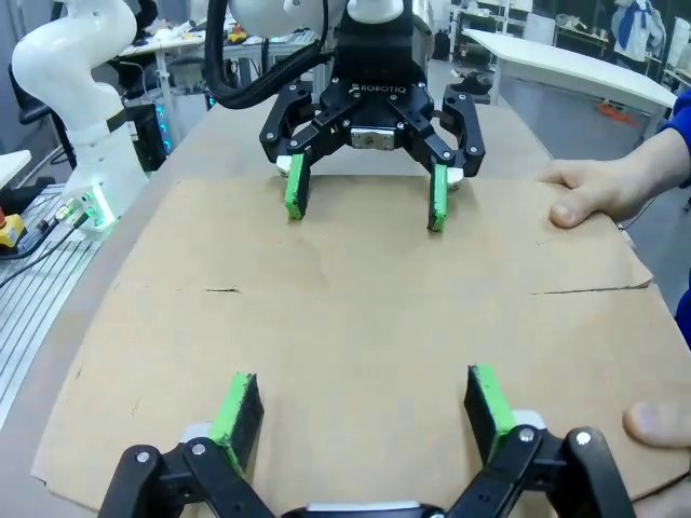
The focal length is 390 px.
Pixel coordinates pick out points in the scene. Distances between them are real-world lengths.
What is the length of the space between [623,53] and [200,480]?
4484mm

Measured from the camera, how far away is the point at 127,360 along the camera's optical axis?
0.15m

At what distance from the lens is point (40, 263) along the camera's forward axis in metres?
0.57

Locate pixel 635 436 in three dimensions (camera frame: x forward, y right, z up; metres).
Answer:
(0.119, 0.120, -0.070)

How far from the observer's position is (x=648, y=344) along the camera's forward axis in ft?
0.51

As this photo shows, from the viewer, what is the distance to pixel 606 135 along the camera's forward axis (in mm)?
2849

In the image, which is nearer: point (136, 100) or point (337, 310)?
point (337, 310)

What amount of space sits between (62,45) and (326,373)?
0.58 metres

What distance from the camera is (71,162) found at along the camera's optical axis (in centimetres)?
197.8

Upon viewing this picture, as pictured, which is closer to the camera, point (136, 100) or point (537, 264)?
point (537, 264)

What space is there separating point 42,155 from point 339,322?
11.975 ft

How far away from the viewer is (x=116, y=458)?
4.57 inches

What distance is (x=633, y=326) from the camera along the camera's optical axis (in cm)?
16.4

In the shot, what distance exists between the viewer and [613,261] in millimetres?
205

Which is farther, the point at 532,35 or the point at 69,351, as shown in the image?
the point at 532,35

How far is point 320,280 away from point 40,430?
0.892ft

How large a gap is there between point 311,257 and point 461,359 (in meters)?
0.09

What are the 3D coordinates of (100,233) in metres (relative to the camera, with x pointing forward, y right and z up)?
(0.611, -0.444, 0.062)

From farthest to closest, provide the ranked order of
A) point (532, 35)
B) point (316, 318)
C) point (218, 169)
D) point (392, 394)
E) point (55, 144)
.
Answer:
1. point (532, 35)
2. point (55, 144)
3. point (218, 169)
4. point (316, 318)
5. point (392, 394)

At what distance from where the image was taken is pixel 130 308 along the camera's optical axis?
0.562ft

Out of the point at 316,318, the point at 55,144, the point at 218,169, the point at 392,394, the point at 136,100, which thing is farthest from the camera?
the point at 55,144

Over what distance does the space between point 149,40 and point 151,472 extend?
2.50m

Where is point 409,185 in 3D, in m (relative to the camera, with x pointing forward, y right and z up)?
(0.281, 0.047, 0.061)
